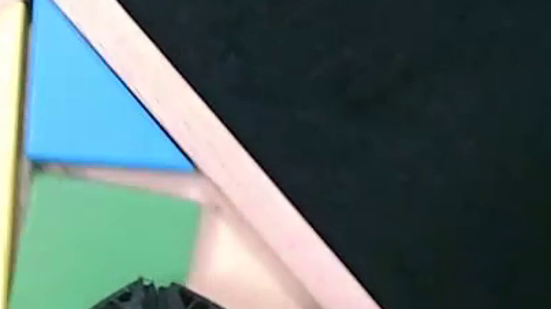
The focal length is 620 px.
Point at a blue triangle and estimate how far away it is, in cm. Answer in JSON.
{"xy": [85, 92], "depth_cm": 13.1}
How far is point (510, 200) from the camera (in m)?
0.146
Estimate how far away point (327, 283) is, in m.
0.138
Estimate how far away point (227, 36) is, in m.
0.135
